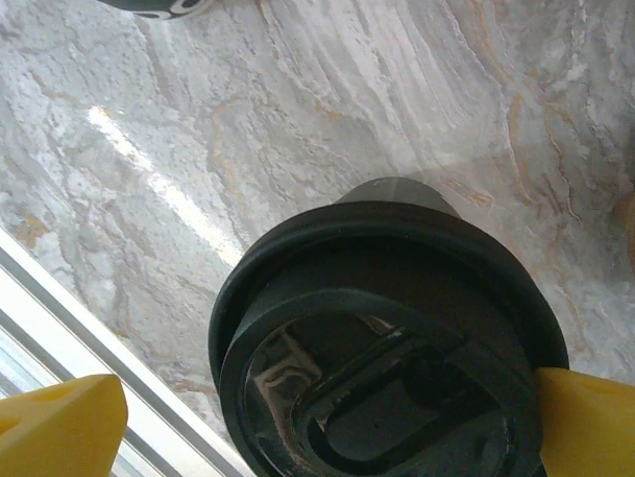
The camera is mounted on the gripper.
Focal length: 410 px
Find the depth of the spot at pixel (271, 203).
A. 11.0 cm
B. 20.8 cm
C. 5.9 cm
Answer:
B
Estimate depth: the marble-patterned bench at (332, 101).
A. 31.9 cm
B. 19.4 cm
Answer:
B
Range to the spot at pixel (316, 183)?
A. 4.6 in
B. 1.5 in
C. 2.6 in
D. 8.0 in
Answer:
D
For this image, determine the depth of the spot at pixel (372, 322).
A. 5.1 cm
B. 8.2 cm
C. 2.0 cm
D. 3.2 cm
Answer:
B
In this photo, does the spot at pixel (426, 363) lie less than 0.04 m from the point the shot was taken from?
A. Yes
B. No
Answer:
B
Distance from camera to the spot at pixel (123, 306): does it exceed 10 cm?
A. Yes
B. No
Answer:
A
